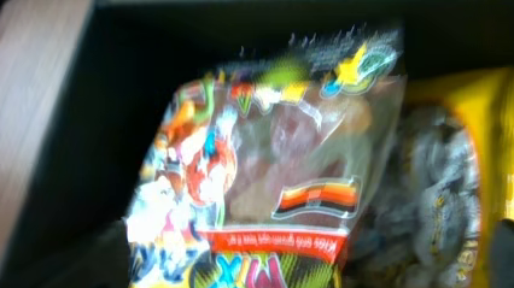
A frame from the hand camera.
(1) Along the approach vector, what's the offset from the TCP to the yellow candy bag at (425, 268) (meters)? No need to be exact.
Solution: 0.03
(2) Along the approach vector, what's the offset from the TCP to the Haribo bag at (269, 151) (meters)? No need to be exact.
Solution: 0.05
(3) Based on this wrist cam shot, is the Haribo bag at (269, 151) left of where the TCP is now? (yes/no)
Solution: yes
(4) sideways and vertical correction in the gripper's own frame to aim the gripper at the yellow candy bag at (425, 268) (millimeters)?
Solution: 42 right, then 37 down
